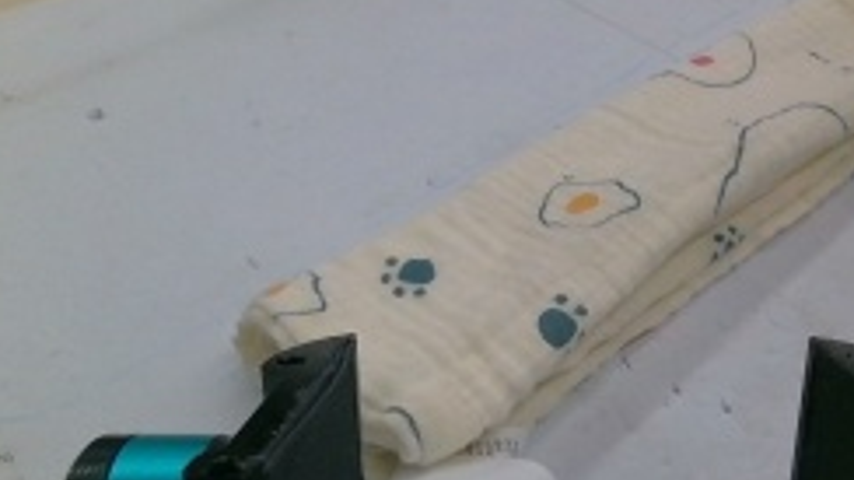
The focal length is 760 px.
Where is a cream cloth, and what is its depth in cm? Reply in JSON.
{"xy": [509, 289], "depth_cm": 19.5}
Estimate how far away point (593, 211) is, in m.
0.21
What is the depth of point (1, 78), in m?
0.29
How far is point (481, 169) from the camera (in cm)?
26.6
